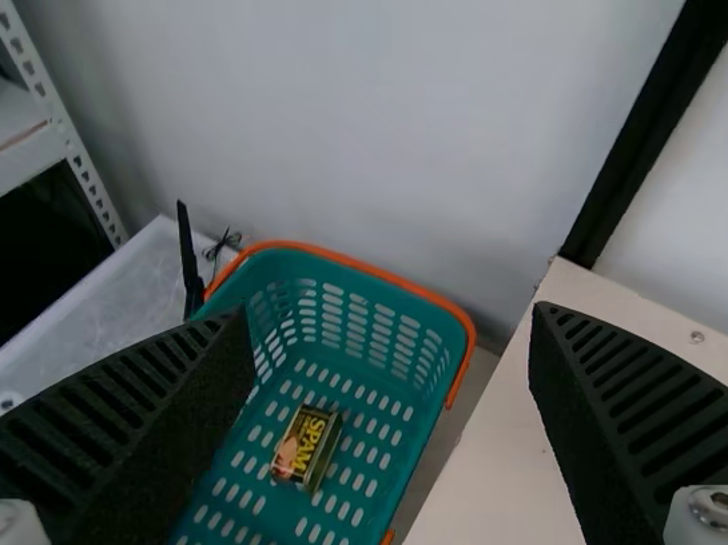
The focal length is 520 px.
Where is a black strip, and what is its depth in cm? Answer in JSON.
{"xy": [701, 30], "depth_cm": 35.9}
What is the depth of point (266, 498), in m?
0.621
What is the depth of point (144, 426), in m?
0.088
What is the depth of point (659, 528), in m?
0.071
